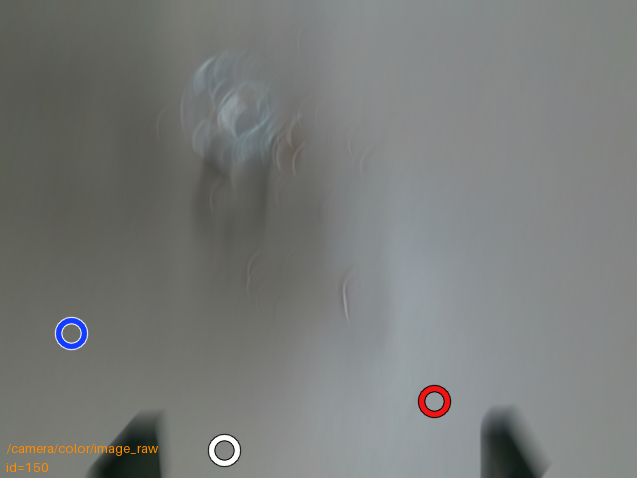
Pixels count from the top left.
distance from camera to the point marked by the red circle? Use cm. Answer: 36.7 centimetres.
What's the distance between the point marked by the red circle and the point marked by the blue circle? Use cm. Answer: 24.8 centimetres.
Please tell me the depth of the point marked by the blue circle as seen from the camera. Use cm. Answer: 37.6 centimetres.
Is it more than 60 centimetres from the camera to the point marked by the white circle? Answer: No.
